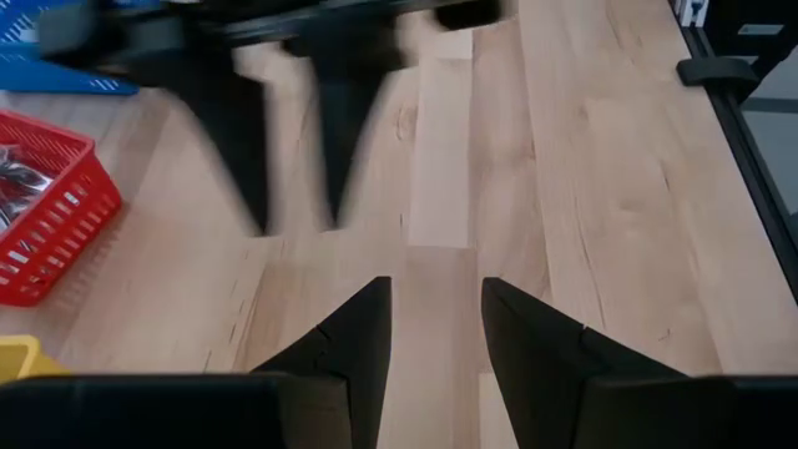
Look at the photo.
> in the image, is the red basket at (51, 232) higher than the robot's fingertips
yes
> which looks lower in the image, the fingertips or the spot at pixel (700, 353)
the spot at pixel (700, 353)
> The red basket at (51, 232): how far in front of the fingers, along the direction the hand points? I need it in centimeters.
13.1 centimeters
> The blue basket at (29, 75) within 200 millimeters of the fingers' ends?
no
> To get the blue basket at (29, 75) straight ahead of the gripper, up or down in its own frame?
up
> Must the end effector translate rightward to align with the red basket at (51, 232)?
no
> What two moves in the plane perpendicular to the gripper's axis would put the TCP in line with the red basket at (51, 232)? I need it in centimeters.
left by 22.5 centimeters, then down by 3.0 centimeters
